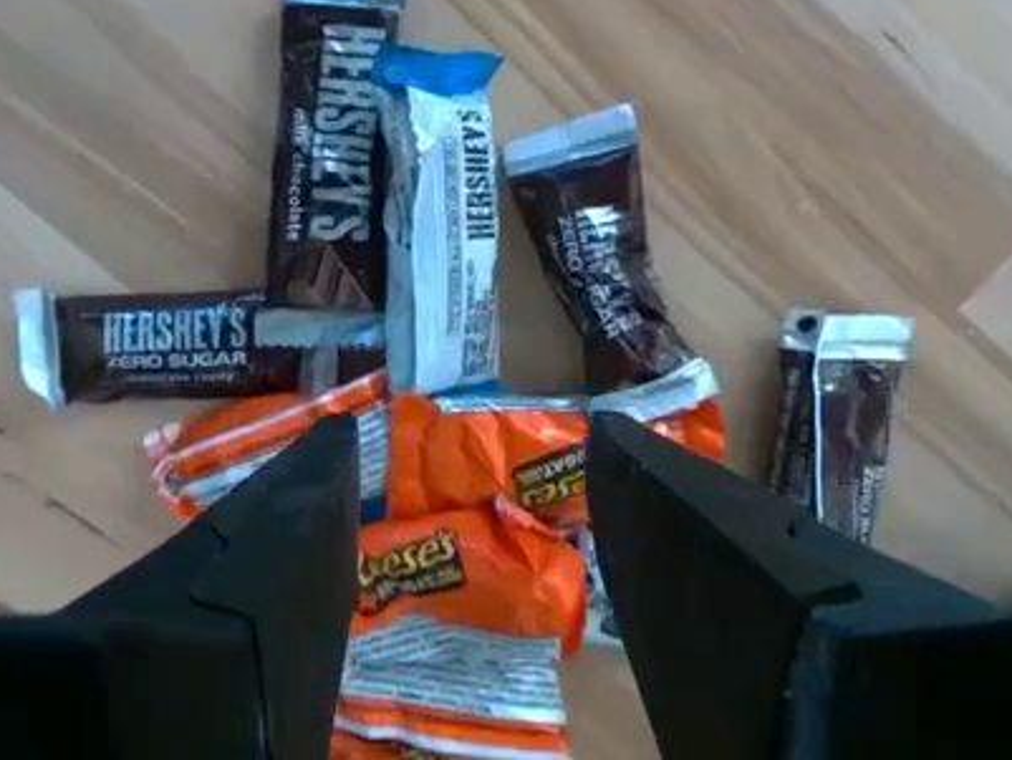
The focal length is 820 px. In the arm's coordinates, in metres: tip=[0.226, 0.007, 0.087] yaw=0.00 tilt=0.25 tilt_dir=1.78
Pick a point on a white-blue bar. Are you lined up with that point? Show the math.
White-blue bar: pixel (442, 231)
Where the gripper would land: (472, 341)
Error right in the picture ≈ -0.007 m
Error up in the picture ≈ 0.026 m
Picture right, in the arm's axes = (cos(yaw), sin(yaw)) = (cos(0.00), sin(0.00)) = (1.000, 0.000)
Picture up, in the arm's axes = (-sin(yaw), cos(yaw)) = (0.000, 1.000)
Move = error right × picture right + error up × picture up = -0.007 × (1.000, 0.000) + 0.026 × (0.000, 1.000) = (-0.007, 0.026) m
New position = tip + move = (0.226, 0.007) + (-0.007, 0.026) = (0.219, 0.033) m
Length of the move = √((-0.007)² + 0.026²) = 0.027 m
Lined up (within 0.02 m)? 0.027 ≥ 0.02, so no
